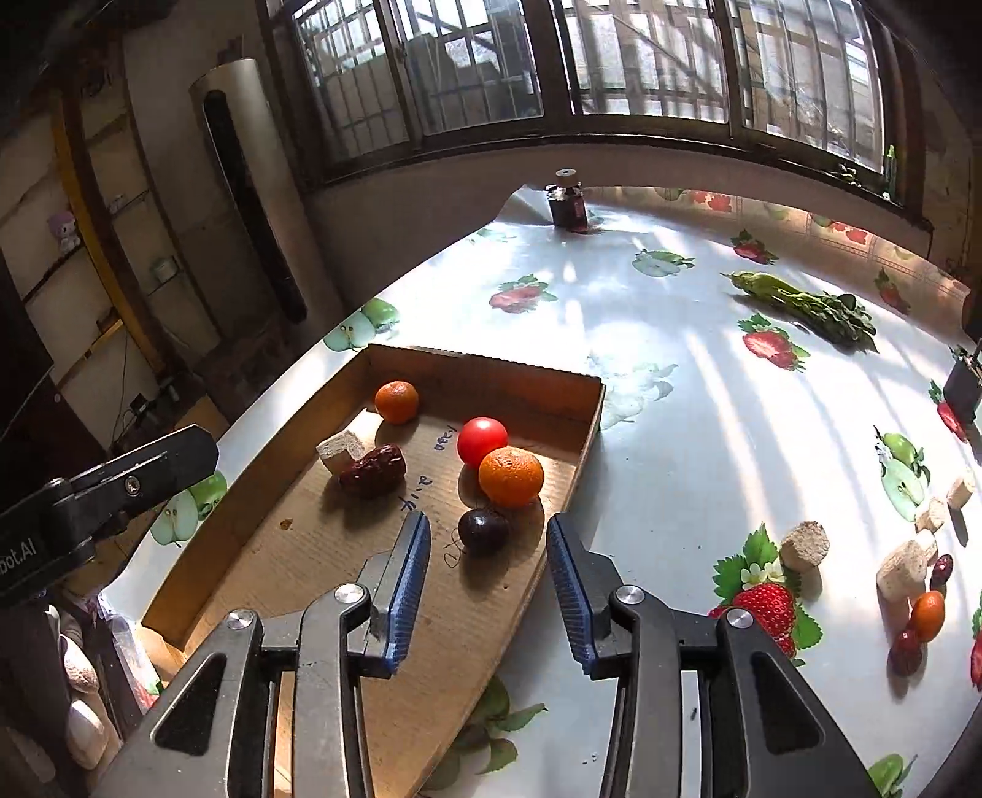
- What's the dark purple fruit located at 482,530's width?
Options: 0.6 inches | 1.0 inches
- 1.0 inches
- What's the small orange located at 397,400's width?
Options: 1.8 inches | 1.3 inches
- 1.3 inches
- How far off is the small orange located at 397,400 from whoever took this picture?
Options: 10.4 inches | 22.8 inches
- 10.4 inches
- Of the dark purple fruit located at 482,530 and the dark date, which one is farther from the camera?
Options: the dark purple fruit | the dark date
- the dark date
